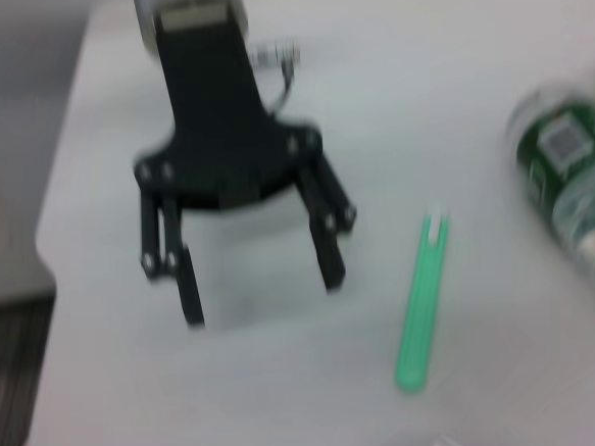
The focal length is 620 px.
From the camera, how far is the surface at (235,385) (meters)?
~0.333m

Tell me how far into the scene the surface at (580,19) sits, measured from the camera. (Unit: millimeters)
~548mm

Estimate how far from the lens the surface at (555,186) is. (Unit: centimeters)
~34.5cm

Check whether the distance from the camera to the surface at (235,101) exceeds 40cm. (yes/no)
no

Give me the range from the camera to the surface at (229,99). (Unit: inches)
~11.9in

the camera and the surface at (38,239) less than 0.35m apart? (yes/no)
no

